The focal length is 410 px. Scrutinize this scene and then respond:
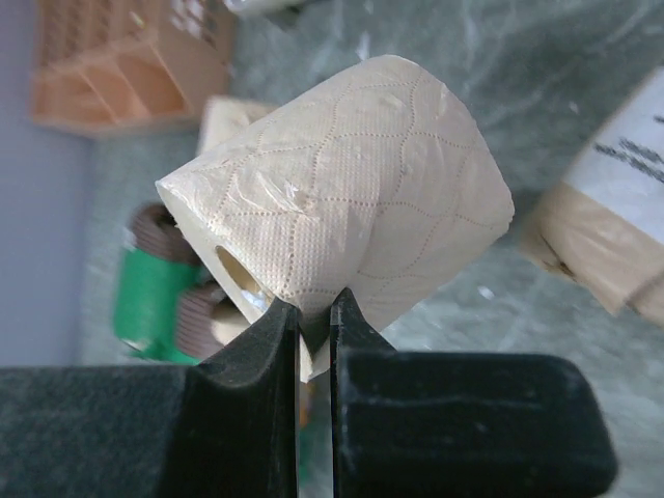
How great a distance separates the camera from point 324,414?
8.7cm

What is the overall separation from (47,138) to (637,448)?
76.9 centimetres

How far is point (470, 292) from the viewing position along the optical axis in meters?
0.288

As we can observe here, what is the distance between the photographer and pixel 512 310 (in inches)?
10.67

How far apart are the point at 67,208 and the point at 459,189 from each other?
0.672m

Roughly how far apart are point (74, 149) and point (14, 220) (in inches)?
5.36

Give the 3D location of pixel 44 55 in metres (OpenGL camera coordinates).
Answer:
(-0.426, 0.274, -0.581)

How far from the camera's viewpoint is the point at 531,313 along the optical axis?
10.38 inches

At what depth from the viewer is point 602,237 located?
0.162 m

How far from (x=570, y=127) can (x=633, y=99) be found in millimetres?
88

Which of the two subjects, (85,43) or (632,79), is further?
(85,43)

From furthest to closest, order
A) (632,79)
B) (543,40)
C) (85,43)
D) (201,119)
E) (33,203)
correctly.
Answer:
(33,203) → (85,43) → (201,119) → (543,40) → (632,79)

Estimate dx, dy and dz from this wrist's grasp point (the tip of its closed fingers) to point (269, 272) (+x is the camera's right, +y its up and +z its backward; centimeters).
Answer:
(-1.8, 0.9, 2.5)

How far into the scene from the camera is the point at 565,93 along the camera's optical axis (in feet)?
0.847

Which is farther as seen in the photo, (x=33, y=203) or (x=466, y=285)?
(x=33, y=203)

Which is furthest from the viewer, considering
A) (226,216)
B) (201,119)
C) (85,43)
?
(85,43)

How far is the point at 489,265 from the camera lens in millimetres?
282

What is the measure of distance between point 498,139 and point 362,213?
0.623ft

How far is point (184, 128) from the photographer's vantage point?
0.494 m

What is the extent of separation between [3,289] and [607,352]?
2.399 feet

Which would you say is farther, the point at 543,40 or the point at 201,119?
the point at 201,119

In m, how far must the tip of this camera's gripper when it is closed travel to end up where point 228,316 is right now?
0.166

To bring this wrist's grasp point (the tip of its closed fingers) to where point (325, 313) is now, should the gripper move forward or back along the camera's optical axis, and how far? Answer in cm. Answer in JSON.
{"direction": "back", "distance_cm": 3.7}

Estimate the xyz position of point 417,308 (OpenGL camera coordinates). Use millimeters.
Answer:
(59, -48, -311)

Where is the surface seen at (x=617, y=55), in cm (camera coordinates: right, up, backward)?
(16.7, 11.5, -24.3)

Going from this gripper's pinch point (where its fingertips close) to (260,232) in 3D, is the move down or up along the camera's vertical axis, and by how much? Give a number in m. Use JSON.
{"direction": "up", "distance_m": 0.021}

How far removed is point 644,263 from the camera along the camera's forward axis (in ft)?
0.491
